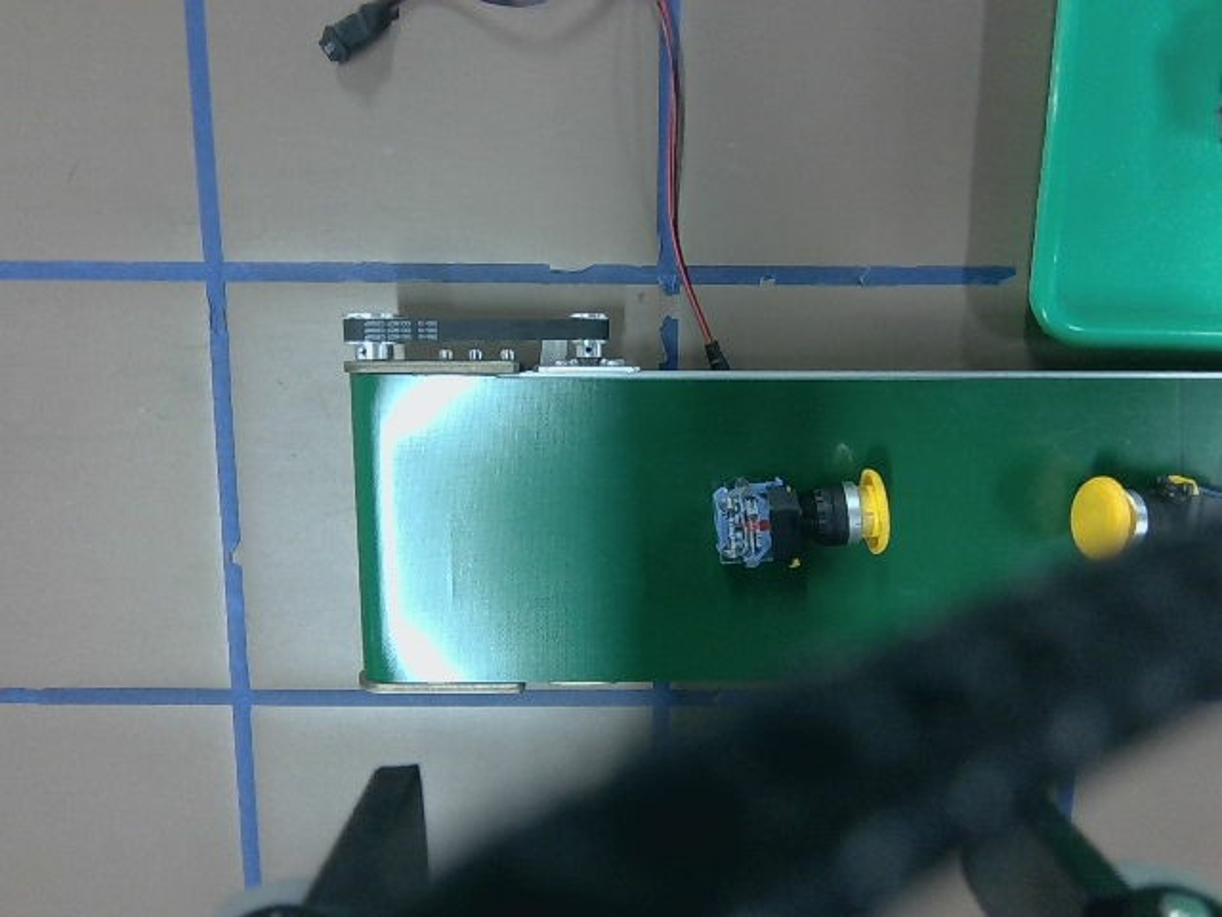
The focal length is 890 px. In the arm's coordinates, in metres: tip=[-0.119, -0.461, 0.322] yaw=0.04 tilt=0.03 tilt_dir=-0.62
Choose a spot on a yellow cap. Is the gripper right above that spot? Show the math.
Yellow cap: pixel (1100, 514)
Spot straight below the gripper: (635, 513)
Gap right in the picture ≈ 0.217 m
Gap up in the picture ≈ -0.004 m
Picture right, in the arm's axes = (cos(yaw), sin(yaw)) = (cos(0.04), sin(0.04)) = (0.999, 0.040)
Picture up, in the arm's axes = (-sin(yaw), cos(yaw)) = (-0.040, 0.999)
Move = gap right × picture right + gap up × picture up = 0.217 × (0.999, 0.040) + (-0.004) × (-0.040, 0.999) = (0.217, 0.005) m
Goal = tip + move = (-0.119, -0.461) + (0.217, 0.005) = (0.098, -0.456) m
Length of the move = √(0.217² + 0.005²) = 0.217 m
Lined up (within 0.02 m)? 0.217 ≥ 0.02, so no
